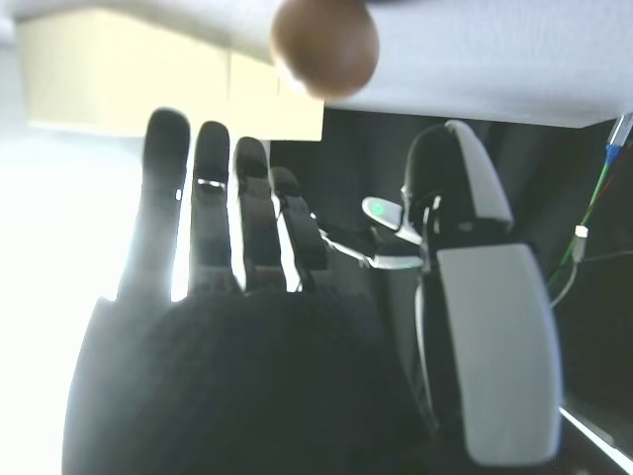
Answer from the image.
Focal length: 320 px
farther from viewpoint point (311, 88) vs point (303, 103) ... Point (303, 103).
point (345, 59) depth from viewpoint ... 11.4 cm.
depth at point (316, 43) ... 10.8 cm.
